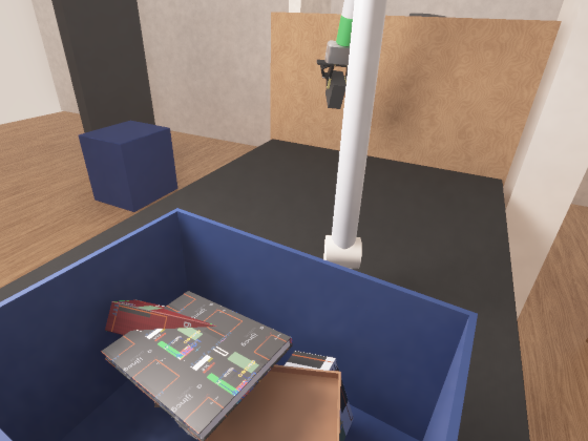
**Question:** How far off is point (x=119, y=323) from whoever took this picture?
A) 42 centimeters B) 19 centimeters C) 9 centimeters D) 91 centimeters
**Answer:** A)

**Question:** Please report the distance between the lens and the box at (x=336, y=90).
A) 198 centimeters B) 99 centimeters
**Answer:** B)

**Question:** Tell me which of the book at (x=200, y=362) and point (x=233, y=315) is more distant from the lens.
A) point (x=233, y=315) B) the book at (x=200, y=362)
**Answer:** A)

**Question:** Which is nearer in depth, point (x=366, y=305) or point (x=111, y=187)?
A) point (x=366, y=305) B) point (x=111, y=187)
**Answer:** A)

